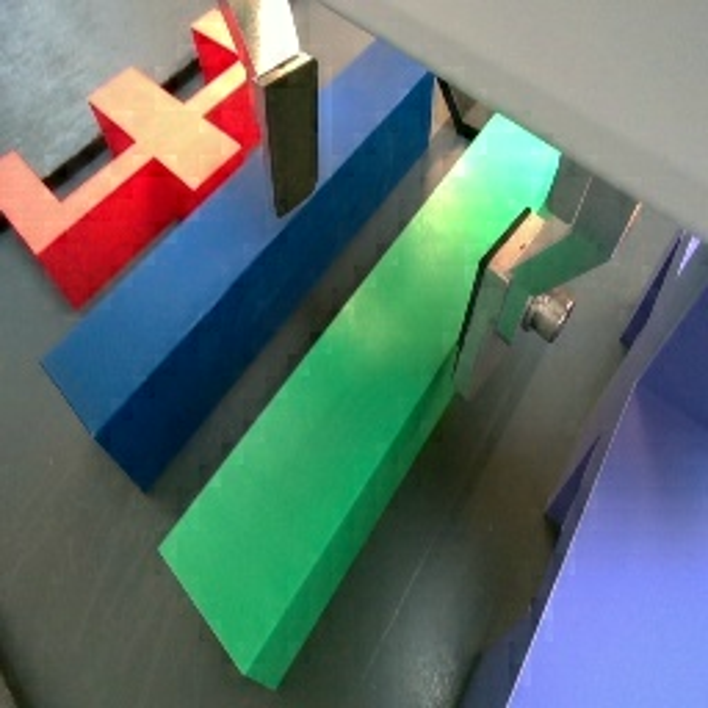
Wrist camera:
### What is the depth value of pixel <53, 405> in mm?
189 mm

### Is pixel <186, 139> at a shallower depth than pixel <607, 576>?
no

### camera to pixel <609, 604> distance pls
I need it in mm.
80 mm

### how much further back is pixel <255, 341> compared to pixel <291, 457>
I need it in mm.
57 mm

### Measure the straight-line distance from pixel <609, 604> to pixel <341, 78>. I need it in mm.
203 mm

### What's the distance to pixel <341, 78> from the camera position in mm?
217 mm

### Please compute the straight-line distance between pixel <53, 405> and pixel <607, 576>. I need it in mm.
208 mm

